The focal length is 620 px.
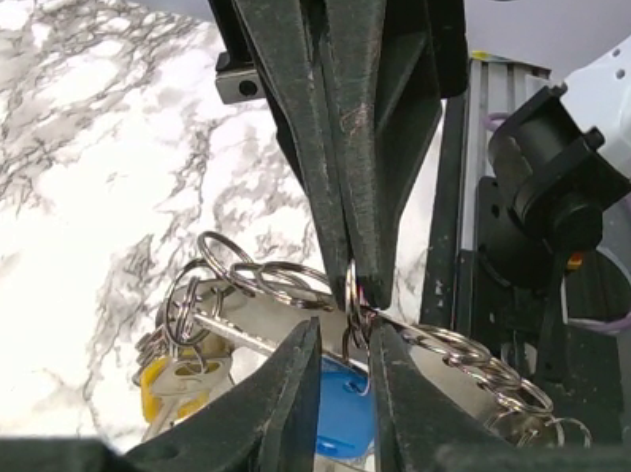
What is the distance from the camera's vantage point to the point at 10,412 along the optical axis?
1.216ft

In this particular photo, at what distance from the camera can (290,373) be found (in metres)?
0.110

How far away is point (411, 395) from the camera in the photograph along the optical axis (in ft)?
0.319

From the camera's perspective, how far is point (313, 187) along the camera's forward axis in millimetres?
137

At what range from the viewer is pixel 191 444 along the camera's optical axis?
0.079m

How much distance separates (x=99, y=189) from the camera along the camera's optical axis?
495 millimetres

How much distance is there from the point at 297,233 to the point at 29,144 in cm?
22.6

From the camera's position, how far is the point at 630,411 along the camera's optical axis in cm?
41.5

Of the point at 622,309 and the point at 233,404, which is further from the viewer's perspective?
the point at 622,309

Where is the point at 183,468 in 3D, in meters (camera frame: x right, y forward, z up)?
(-0.014, 0.068, -0.025)

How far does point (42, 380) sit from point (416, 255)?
0.276 m

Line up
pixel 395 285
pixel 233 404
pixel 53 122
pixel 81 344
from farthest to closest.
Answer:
pixel 53 122
pixel 395 285
pixel 81 344
pixel 233 404

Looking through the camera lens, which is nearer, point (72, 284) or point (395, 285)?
point (72, 284)

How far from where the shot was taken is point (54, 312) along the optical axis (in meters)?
0.418

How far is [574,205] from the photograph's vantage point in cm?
37.3

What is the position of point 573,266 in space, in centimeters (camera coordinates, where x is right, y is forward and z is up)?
(20.3, 47.1, -2.4)

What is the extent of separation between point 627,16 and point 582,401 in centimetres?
42.0

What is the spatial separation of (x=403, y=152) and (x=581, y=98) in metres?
0.251

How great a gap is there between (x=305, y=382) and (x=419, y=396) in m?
0.022

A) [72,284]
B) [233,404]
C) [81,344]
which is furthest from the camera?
[72,284]

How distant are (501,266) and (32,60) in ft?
1.486

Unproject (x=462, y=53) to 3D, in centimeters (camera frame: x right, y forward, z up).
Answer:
(4.3, 17.9, 5.3)

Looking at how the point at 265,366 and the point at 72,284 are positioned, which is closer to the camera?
the point at 265,366
